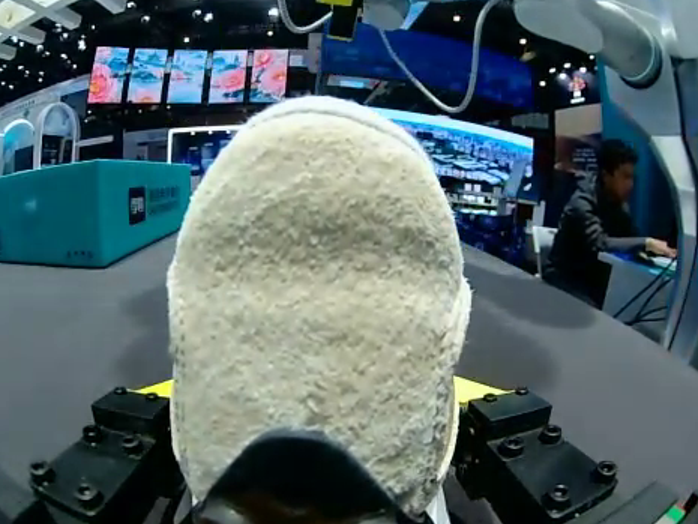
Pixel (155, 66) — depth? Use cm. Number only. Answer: 361.4
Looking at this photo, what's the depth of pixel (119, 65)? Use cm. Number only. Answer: 325.6
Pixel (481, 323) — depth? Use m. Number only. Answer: 0.261
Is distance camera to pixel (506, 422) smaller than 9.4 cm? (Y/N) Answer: Y
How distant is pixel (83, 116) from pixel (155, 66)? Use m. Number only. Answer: 1.432
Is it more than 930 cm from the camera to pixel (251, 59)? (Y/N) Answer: N
